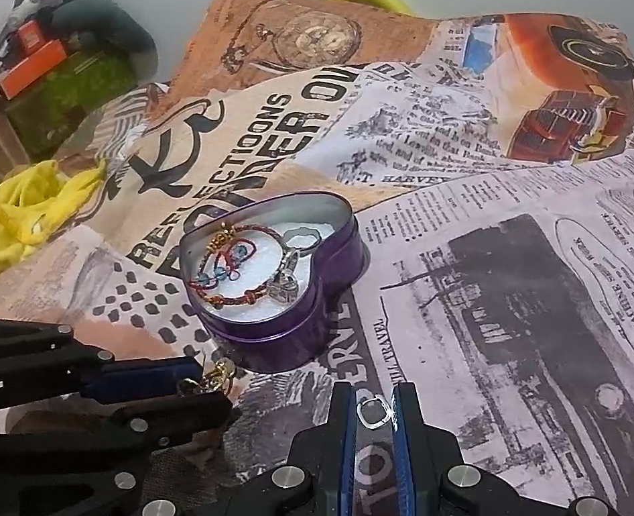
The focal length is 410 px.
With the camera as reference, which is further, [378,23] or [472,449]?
[378,23]

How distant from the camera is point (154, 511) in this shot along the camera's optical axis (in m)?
0.064

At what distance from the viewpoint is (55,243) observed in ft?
0.847

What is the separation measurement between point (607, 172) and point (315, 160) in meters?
0.218

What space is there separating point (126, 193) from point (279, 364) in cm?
21.5

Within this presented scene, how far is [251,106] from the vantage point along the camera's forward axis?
371 mm

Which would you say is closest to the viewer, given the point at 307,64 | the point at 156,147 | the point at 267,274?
the point at 267,274

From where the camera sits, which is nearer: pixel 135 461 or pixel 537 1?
pixel 135 461

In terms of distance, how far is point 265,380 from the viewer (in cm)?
18.7

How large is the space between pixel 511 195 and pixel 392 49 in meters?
0.377

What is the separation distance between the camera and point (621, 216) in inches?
7.98

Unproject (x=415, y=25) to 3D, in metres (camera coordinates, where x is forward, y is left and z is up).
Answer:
(0.658, -0.165, 0.430)

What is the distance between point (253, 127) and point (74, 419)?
0.904ft

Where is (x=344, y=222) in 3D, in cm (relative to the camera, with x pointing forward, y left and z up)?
(21.2, -1.4, 1.8)

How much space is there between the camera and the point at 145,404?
145 millimetres

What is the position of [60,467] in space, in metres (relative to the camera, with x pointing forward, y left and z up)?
(0.103, 0.086, -0.064)

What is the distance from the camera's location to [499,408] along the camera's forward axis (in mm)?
143

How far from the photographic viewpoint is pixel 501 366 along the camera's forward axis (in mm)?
158

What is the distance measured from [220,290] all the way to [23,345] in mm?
104

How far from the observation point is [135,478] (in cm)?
11.1

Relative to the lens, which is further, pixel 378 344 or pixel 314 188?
pixel 314 188

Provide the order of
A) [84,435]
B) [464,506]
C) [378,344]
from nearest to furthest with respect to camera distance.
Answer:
[464,506] < [84,435] < [378,344]

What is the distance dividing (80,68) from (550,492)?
178.8 cm
